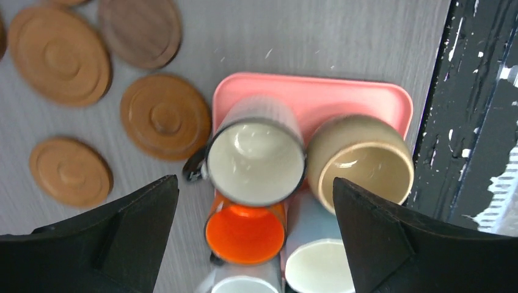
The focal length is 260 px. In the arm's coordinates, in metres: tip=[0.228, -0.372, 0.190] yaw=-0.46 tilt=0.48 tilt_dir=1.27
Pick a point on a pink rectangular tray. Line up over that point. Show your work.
Pink rectangular tray: at (321, 99)
Where the gripper would land: (263, 133)
Error right in the picture ≈ 0.059 m
Error up in the picture ≈ 0.010 m
Picture right, in the arm's axes = (cos(yaw), sin(yaw)) = (cos(-0.46), sin(-0.46)) = (0.896, -0.444)
Picture up, in the arm's axes = (-sin(yaw), cos(yaw)) = (0.444, 0.896)
Move = error right × picture right + error up × picture up = 0.059 × (0.896, -0.444) + 0.010 × (0.444, 0.896) = (0.057, -0.017) m
Target = tip + move = (0.228, -0.372) + (0.057, -0.017) = (0.285, -0.389) m
Distance to move = √(0.057² + (-0.017)²) = 0.059 m
Lined up to begin with (within 0.02 m)? 0.059 ≥ 0.02, so no
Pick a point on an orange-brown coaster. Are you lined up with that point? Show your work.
Orange-brown coaster: at (164, 108)
Where the gripper would land: (263, 133)
Error right in the picture ≈ -0.123 m
Error up in the picture ≈ -0.003 m
Picture right, in the arm's axes = (cos(yaw), sin(yaw)) = (cos(-0.46), sin(-0.46)) = (0.896, -0.444)
Picture up, in the arm's axes = (-sin(yaw), cos(yaw)) = (0.444, 0.896)
Move = error right × picture right + error up × picture up = -0.123 × (0.896, -0.444) + (-0.003) × (0.444, 0.896) = (-0.112, 0.052) m
Target = tip + move = (0.228, -0.372) + (-0.112, 0.052) = (0.116, -0.320) m
Distance to move = √((-0.112)² + 0.052²) = 0.123 m
Lined up (within 0.02 m)? 0.123 ≥ 0.02, so no
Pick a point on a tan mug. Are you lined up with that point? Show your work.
Tan mug: at (347, 135)
Where the gripper would land: (263, 133)
Error right in the picture ≈ 0.073 m
Error up in the picture ≈ -0.006 m
Picture right, in the arm's axes = (cos(yaw), sin(yaw)) = (cos(-0.46), sin(-0.46)) = (0.896, -0.444)
Picture up, in the arm's axes = (-sin(yaw), cos(yaw)) = (0.444, 0.896)
Move = error right × picture right + error up × picture up = 0.073 × (0.896, -0.444) + (-0.006) × (0.444, 0.896) = (0.063, -0.038) m
Target = tip + move = (0.228, -0.372) + (0.063, -0.038) = (0.291, -0.410) m
Distance to move = √(0.063² + (-0.038)²) = 0.074 m
Lined up (within 0.02 m)? 0.074 ≥ 0.02, so no
